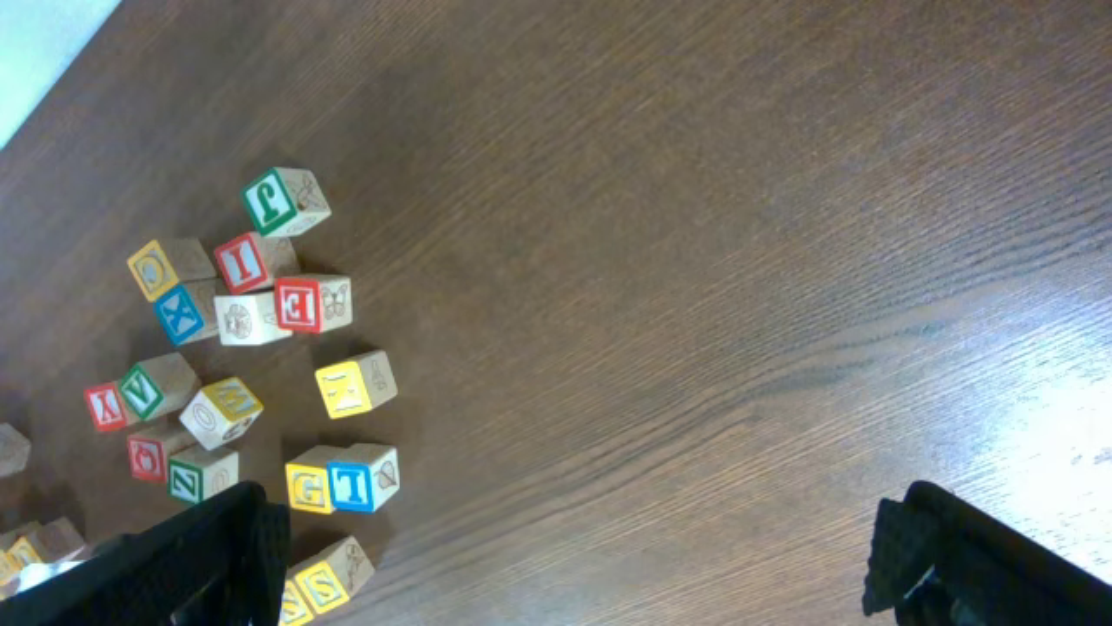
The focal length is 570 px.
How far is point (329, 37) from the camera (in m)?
0.325
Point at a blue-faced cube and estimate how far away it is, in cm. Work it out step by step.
Pixel: (365, 477)
Edges: (329, 478), (398, 478)
Size in the image = 398 - 329 = 69 px
Actual size ~ 4.1 cm
Distance from the camera = focal length * actual size / size in the image = 570 * 4.1 / 69 = 33.9 cm
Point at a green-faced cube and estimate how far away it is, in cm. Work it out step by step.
Pixel: (284, 199)
Edges: (251, 218), (316, 186)
Size in the image = sqrt((316 - 251)**2 + (218 - 186)**2) = 72 px
Actual size ~ 4.1 cm
Distance from the camera = focal length * actual size / size in the image = 570 * 4.1 / 72 = 32.5 cm
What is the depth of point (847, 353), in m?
0.280
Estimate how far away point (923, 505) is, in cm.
7.9
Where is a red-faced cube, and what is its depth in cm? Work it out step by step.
Pixel: (310, 294)
Edges: (275, 304), (351, 304)
Size in the image = 351 - 275 = 76 px
Actual size ~ 4.2 cm
Distance from the camera = focal length * actual size / size in the image = 570 * 4.2 / 76 = 31.5 cm
